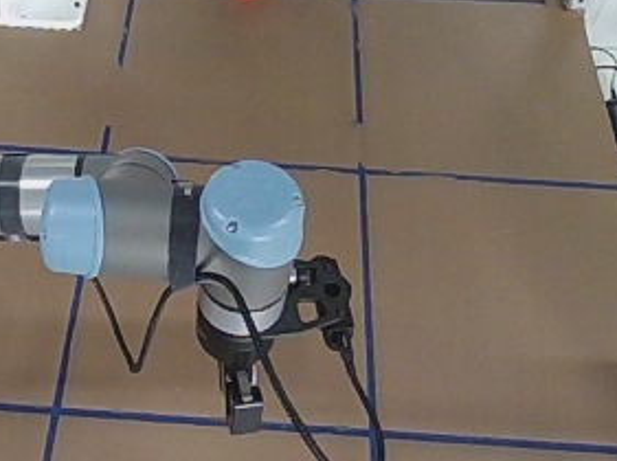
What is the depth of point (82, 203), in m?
0.59
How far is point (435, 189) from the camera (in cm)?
122.1
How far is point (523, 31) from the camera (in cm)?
141.0
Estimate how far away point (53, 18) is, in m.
1.41
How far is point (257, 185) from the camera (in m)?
0.58
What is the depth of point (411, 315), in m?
1.10
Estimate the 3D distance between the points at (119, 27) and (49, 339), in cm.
58.4
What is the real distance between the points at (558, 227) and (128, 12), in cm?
79.3
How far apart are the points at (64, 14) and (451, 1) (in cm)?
68.7
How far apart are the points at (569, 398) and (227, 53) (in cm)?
74.2
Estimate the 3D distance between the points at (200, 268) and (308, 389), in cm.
50.0
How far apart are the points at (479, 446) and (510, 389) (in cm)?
9.1
